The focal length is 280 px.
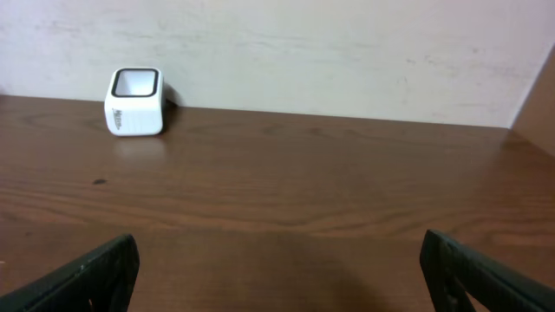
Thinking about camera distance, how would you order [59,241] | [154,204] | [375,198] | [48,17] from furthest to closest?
[48,17] > [375,198] > [154,204] > [59,241]

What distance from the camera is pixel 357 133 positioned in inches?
21.67

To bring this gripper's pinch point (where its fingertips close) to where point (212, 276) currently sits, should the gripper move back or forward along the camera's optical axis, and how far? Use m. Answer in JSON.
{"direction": "forward", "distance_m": 0.173}

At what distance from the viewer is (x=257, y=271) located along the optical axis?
0.28 meters

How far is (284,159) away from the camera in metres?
0.45

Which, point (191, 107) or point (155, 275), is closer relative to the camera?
point (155, 275)

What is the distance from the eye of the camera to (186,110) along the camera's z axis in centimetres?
58.7

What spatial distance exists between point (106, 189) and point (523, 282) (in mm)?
405

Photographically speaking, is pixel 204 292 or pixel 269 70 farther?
pixel 269 70

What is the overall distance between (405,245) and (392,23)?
1.319ft

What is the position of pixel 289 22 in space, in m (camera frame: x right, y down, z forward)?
(0.026, -0.242, 0.510)

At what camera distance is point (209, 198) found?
1.182 feet

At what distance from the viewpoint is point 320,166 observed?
444 millimetres

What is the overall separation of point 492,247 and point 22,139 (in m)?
0.68

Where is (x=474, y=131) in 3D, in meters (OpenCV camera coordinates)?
(0.433, -0.051, 0.604)

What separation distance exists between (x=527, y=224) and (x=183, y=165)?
1.559 feet

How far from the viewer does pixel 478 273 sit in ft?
0.22

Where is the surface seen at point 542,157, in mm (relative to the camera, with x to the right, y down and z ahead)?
(504, 5, 526)

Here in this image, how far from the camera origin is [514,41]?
1.748 ft

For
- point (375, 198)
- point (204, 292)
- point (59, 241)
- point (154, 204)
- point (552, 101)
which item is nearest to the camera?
point (204, 292)

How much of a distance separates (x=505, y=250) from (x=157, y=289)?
37.9cm

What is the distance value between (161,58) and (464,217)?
56.8 cm

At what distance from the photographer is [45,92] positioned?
0.58 m

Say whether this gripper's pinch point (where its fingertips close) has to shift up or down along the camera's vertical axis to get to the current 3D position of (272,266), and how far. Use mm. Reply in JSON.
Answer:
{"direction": "down", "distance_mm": 77}

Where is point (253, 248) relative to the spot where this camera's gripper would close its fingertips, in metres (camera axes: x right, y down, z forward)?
(-0.023, 0.065, 0.205)

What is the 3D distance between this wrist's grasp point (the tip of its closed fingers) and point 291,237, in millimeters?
229
